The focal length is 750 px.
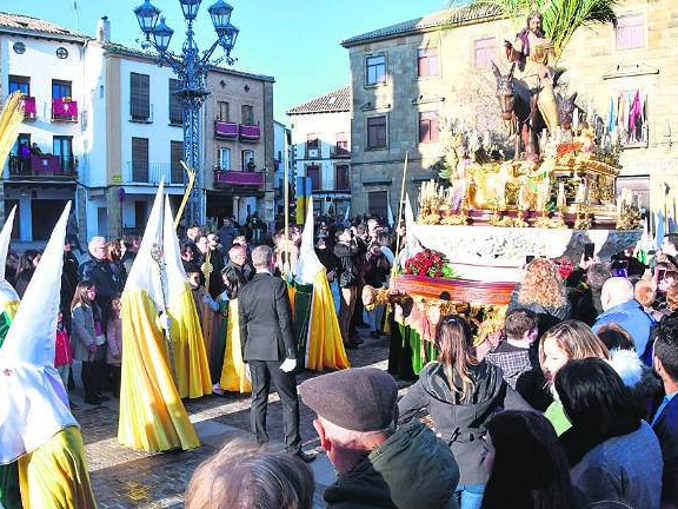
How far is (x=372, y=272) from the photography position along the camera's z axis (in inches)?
498

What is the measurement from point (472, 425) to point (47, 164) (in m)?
37.6

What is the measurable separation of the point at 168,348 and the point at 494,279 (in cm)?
398

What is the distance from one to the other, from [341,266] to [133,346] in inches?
221

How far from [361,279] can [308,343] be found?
2231 mm

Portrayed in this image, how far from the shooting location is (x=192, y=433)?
697 cm

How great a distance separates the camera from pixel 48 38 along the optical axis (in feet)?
123

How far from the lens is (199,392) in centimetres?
878

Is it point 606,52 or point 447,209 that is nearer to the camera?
point 447,209

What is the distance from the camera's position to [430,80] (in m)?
37.5

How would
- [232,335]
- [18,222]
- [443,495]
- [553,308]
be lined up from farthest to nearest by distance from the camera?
[18,222], [232,335], [553,308], [443,495]

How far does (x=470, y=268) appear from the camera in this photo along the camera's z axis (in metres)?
9.80

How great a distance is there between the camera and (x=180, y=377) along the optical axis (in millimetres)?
8663

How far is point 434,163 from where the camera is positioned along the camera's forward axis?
37.0 meters

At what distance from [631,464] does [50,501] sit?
8.54 ft

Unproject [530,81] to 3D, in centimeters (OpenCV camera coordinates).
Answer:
(294, -265, 1155)

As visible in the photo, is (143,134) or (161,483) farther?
(143,134)

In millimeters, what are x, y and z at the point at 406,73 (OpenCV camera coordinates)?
(3425, -9137, 38037)

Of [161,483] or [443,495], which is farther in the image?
[161,483]

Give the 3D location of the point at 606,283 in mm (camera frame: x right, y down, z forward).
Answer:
(1992, 214, 5582)

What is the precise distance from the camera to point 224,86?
4324 cm

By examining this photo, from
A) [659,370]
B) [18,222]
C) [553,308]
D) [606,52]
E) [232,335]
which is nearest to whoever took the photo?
[659,370]

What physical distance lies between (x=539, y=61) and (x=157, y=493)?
8.44 meters
